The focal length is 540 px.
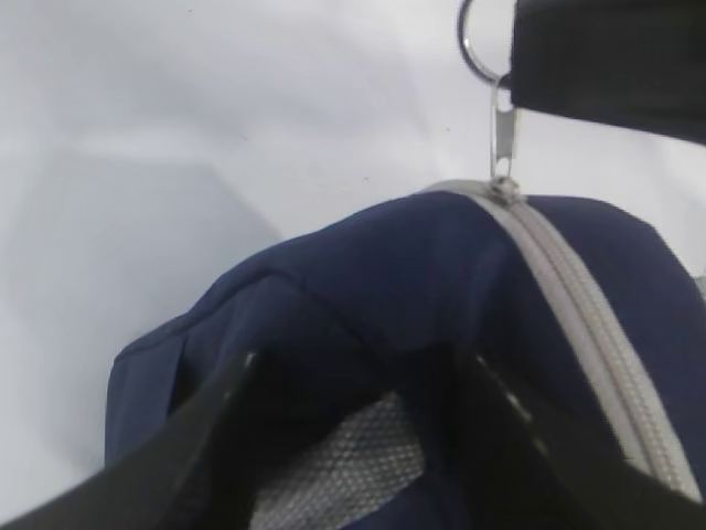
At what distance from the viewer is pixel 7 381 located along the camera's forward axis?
253mm

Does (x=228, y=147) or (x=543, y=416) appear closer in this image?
(x=543, y=416)

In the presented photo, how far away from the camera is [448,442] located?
0.357 ft

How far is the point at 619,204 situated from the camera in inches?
15.61

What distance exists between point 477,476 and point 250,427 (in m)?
0.044

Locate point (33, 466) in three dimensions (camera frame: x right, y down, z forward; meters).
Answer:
(-0.146, 0.100, 0.249)

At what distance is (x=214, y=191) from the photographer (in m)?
0.304

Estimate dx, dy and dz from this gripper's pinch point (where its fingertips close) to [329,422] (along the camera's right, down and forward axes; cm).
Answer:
(-0.7, 0.3, -1.3)

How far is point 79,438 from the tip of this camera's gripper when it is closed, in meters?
0.198

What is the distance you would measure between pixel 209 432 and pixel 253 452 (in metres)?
0.024

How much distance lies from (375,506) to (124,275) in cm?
21.3

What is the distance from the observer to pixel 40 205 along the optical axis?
0.272 metres

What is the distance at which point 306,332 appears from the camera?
0.115 m

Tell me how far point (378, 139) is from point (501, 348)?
0.831 feet

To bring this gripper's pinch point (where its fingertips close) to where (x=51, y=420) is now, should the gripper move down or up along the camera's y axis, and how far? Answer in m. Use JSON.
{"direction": "down", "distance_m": 0.049}

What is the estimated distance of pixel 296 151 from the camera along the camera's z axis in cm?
32.6

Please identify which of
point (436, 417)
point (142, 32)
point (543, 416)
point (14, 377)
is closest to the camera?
point (543, 416)

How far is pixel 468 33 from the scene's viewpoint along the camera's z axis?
0.390m

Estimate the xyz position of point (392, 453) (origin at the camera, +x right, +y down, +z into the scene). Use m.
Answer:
(0.008, 0.040, 0.106)

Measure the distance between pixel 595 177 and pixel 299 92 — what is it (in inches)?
8.69

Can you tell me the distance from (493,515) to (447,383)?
0.025 m

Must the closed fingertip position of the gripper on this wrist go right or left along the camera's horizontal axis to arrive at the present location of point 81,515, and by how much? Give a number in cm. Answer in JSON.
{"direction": "left", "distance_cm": 3.4}

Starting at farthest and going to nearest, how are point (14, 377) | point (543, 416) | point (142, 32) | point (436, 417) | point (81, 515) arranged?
point (142, 32) > point (14, 377) > point (436, 417) > point (543, 416) > point (81, 515)

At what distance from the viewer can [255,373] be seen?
10.6 centimetres

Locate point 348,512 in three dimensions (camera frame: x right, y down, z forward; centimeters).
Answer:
(-0.1, 5.2, 10.8)

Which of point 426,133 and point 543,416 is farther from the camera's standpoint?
point 426,133

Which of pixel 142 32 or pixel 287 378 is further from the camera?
pixel 142 32
